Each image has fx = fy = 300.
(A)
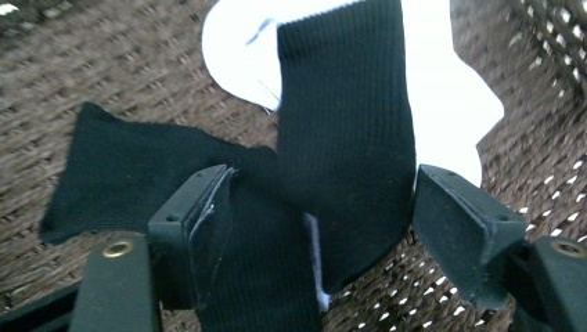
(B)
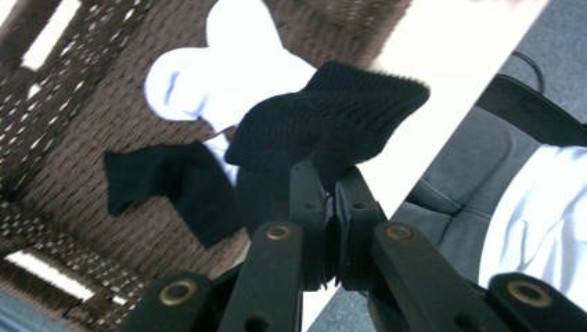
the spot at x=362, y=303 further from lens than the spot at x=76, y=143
Yes
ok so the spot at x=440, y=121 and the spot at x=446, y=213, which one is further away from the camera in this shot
The spot at x=446, y=213
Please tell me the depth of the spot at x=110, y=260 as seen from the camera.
342 mm
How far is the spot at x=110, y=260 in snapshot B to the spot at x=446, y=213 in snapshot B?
502 mm
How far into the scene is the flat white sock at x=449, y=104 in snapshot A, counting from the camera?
195 mm
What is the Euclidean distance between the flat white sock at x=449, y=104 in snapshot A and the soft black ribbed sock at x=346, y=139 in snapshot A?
92 mm
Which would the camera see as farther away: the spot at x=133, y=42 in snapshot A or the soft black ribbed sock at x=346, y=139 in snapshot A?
The spot at x=133, y=42 in snapshot A
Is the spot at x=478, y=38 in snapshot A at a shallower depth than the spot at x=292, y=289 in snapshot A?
No
